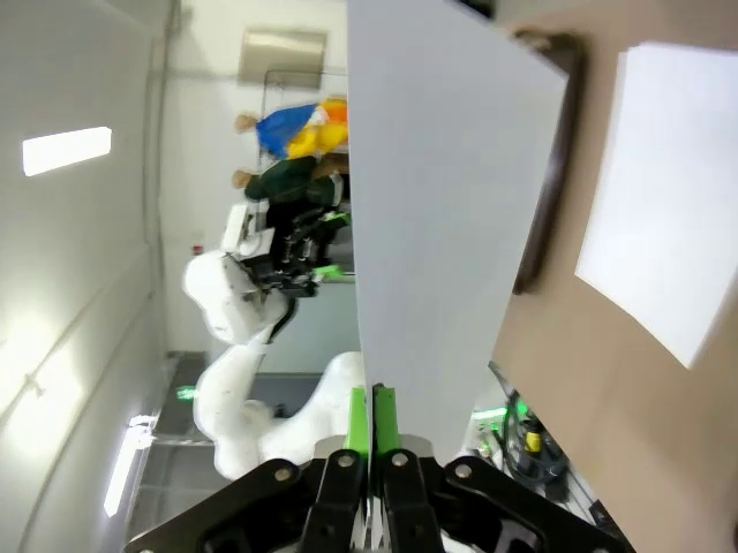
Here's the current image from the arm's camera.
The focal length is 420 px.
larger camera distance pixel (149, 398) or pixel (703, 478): pixel (149, 398)
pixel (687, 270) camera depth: 32 cm
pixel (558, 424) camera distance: 52 cm
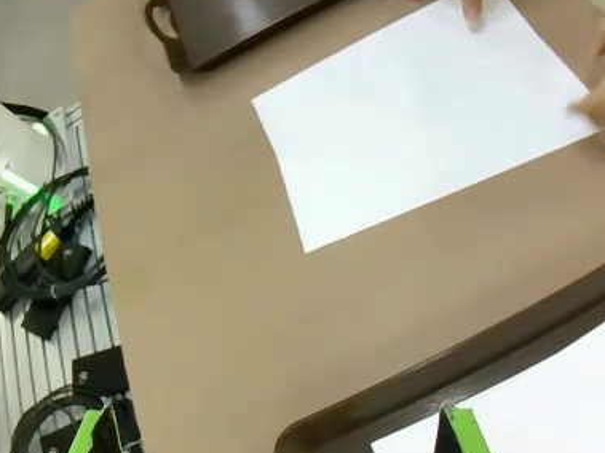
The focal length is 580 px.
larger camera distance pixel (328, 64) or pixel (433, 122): pixel (328, 64)
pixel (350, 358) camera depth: 46 cm
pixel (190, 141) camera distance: 64 cm
